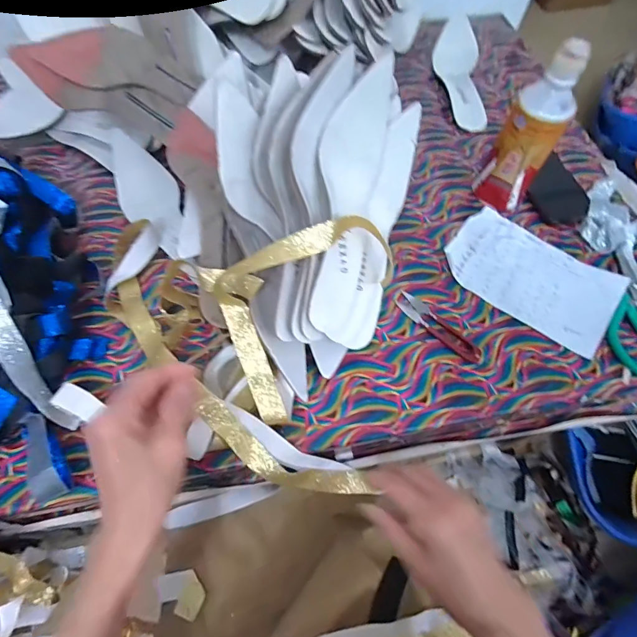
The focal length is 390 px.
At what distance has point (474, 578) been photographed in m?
0.292

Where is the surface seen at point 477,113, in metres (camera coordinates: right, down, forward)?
(0.262, -0.337, 0.635)

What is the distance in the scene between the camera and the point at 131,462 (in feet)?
0.867

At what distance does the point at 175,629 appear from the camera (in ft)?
1.280

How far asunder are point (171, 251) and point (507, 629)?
1.762 ft

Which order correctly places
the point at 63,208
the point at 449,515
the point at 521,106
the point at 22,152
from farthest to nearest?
the point at 22,152 > the point at 63,208 > the point at 521,106 > the point at 449,515

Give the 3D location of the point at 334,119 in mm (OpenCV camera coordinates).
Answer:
(15, -184, 356)

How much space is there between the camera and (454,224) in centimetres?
54.0

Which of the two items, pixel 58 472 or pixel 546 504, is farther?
pixel 546 504

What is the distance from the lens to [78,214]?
0.526 m

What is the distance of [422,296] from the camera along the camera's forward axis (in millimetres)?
485

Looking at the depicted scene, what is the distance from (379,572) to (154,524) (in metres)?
0.279

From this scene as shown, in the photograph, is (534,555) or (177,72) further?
(534,555)

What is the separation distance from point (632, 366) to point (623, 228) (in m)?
0.186

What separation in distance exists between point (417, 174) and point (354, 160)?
0.234 metres

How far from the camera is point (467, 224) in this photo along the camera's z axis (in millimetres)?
532

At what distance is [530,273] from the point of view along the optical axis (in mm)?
505

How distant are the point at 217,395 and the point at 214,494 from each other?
0.139m

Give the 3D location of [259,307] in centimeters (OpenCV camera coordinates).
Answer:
(-6.0, -1.1, 39.3)

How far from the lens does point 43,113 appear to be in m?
0.606

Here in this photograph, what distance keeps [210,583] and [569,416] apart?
47.8 centimetres

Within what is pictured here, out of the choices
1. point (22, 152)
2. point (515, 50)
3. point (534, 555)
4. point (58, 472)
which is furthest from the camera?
point (534, 555)

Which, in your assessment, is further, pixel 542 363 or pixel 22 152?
pixel 22 152
